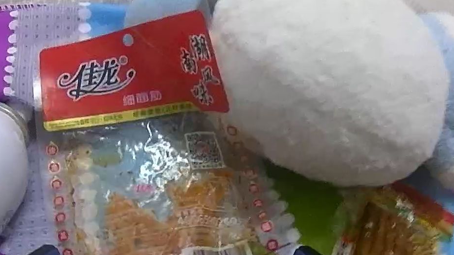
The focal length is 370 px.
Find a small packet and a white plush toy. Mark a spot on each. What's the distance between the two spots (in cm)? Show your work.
Small packet: pixel (162, 236), depth ≈ 14.4 cm
White plush toy: pixel (347, 88), depth ≈ 11.3 cm
Offset in the image plane ≈ 8.3 cm
Depth offset = 14.4 - 11.3 = 3.1 cm
Straight-line distance = sqrt(offset in the image plane^2 + depth offset^2) = sqrt(8.3^2 + 3.1^2) = 8.9 cm
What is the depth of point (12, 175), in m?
0.130
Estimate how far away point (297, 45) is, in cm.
11.7
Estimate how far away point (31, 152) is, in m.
0.157
